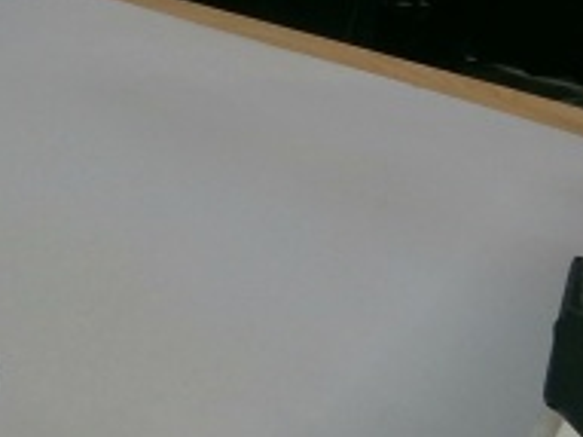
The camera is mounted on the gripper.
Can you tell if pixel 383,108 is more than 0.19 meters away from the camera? Yes
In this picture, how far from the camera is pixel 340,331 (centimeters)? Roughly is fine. 26 centimeters
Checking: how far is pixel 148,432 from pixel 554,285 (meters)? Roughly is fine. 0.18 meters
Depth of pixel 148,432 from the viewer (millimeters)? 210 millimeters
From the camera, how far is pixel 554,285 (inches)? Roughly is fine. 12 inches
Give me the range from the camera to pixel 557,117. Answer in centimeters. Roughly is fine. 49 centimeters
